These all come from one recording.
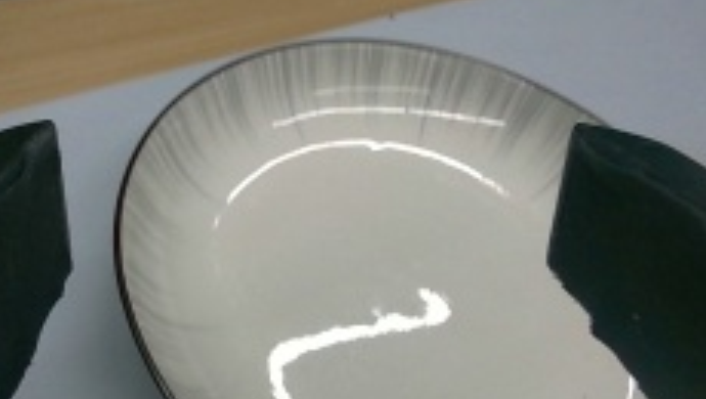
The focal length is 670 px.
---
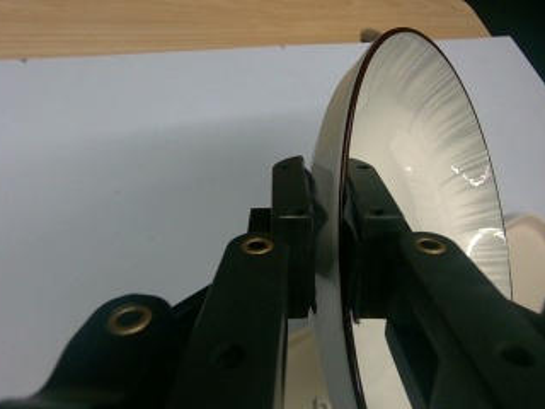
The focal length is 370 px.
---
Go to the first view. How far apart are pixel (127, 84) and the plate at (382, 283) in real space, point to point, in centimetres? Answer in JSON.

{"estimate_cm": 12.4}

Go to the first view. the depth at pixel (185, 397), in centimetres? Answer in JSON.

{"estimate_cm": 16.6}

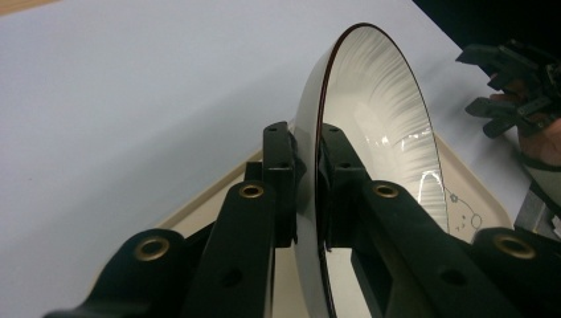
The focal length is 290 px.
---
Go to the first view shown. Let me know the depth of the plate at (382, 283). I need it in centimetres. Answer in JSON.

{"estimate_cm": 21.6}

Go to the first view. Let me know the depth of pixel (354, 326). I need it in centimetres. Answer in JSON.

{"estimate_cm": 20.2}

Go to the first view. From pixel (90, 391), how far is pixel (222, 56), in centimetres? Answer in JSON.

{"estimate_cm": 18.1}

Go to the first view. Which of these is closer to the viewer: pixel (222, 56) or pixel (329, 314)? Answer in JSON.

{"estimate": "pixel (329, 314)"}

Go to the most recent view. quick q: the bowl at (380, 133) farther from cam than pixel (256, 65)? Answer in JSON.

{"estimate": false}

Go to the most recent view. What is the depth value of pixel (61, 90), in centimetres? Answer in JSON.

{"estimate_cm": 23.9}

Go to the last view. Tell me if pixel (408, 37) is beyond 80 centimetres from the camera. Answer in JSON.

{"estimate": false}

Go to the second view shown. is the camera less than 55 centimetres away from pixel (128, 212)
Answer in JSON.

{"estimate": true}

